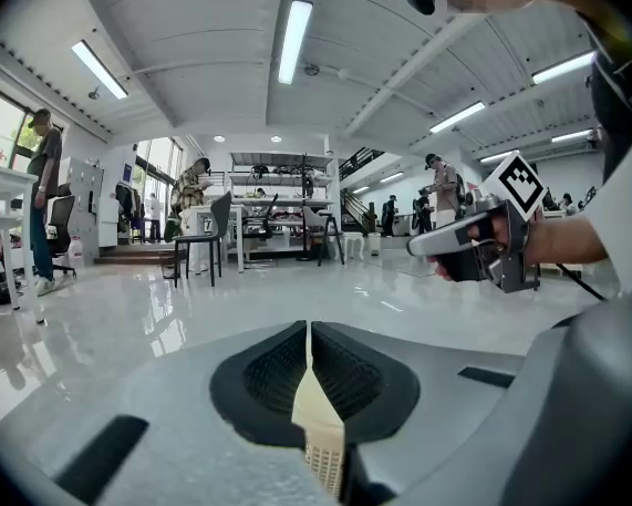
Tell me how far into the scene pixel x=197, y=198 sits, measured from the camera.
Approximately 1.86 m.
Distance, pixel x=328, y=115 to pixel x=340, y=311?
Around 3.75 m, point to point.
Pixel x=340, y=311 closer than 0.4 m to the lens? (yes/no)
No.
Hey, which is nearer the camera, pixel x=328, y=115 or pixel x=382, y=161?
Looks like pixel x=328, y=115.
